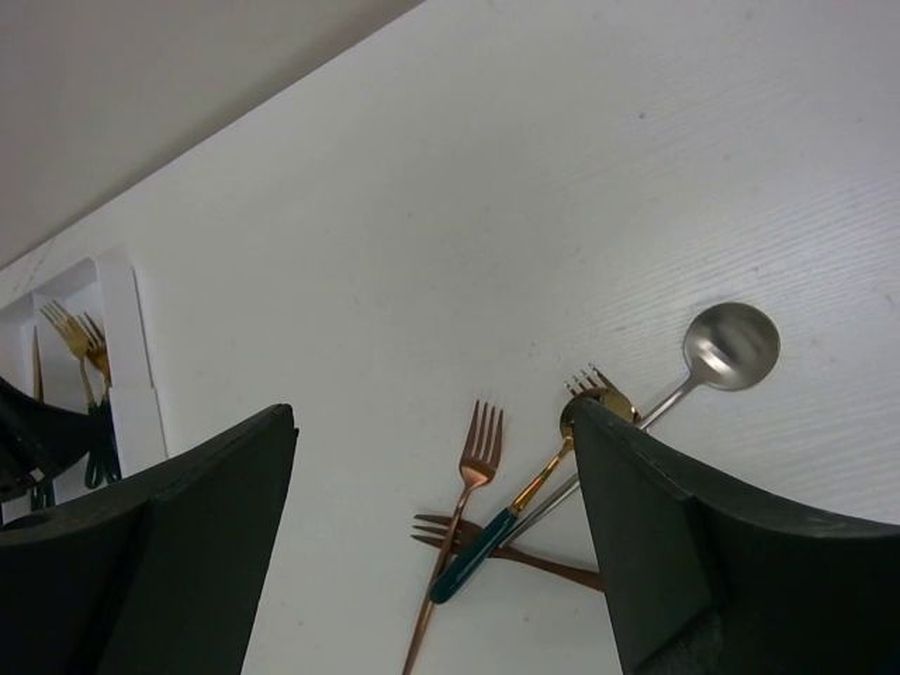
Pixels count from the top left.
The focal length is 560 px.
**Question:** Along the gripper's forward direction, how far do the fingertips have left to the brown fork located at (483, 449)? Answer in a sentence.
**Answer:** Along the gripper's pointing direction, the brown fork located at (483, 449) lies ahead of the fingertips by 10.4 centimetres.

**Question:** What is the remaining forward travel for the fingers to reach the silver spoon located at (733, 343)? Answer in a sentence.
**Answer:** Counting only the direction the gripper points, the silver spoon located at (733, 343) is ahead of the jaw tips by 11.3 centimetres.

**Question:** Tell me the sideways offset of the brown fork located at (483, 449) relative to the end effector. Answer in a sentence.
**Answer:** The side offset from the fingertips to the brown fork located at (483, 449) works out to 2.6 centimetres right.

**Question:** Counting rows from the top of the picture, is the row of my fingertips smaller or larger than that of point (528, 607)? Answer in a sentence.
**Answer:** The row number is smaller for the fingertips.

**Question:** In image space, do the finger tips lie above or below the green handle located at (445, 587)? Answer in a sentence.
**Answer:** In the photo, the finger tips are above the green handle located at (445, 587).

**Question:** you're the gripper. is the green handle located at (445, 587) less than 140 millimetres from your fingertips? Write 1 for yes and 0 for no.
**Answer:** 0

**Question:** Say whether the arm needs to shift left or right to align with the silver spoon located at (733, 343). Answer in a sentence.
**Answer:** In the photo, the silver spoon located at (733, 343) is found to the right of the gripper.

